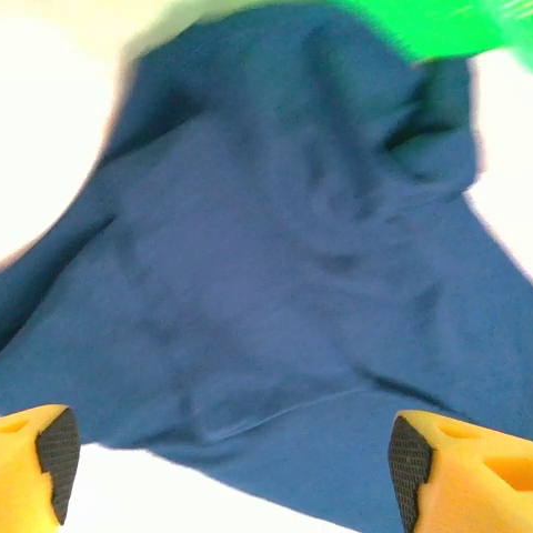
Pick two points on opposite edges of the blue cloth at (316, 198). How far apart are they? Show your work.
Actual size: about 30.4 cm
Endpoints: (226, 483), (370, 33)
Size in the image = sqrt((370 - 226)^2 + (483 - 33)^2) = 472 px
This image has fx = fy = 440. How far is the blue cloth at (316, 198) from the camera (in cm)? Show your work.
Distance = focal length * actual size / size in the image = 440 * 30.4 / 472 = 28.3 cm
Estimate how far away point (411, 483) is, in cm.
8.4
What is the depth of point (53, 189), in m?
0.20
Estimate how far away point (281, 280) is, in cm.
27.2
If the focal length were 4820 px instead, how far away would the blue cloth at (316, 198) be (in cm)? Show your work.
Distance = focal length * actual size / size in the image = 4820 * 30.4 / 472 = 310.4 cm
